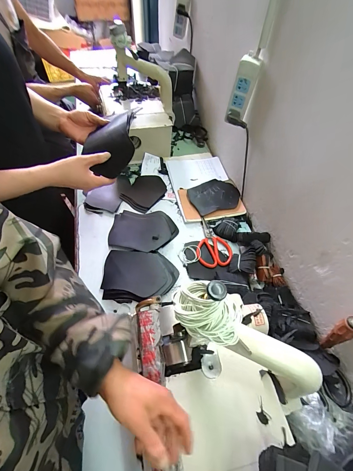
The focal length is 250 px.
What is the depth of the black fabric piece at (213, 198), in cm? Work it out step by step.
Edges: (190, 203), (238, 190)
Actual size ≈ 17.0 cm
Size in the image = √((238 - 190)² + (203 - 190)²) = 50 px
Distance from the camera = focal length × actual size / size in the image = 250 × 17.0 / 50 = 85.0 cm
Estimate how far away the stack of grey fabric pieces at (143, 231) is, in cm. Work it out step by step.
Edges: (109, 232), (178, 233)
Actual size ≈ 21.1 cm
Size in the image = √((178 - 109)² + (233 - 232)²) = 69 px
Distance from the camera = focal length × actual size / size in the image = 250 × 21.1 / 69 = 76.4 cm
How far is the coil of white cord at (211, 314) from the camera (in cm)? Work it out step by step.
Edges: (174, 312), (241, 312)
Actual size ≈ 8.2 cm
Size in the image = 241 - 174 = 67 px
Distance from the camera = focal length × actual size / size in the image = 250 × 8.2 / 67 = 30.6 cm
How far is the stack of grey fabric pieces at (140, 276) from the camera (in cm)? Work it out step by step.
Edges: (103, 276), (178, 276)
Actual size ≈ 20.5 cm
Size in the image = 178 - 103 = 75 px
Distance from the camera = focal length × actual size / size in the image = 250 × 20.5 / 75 = 68.3 cm
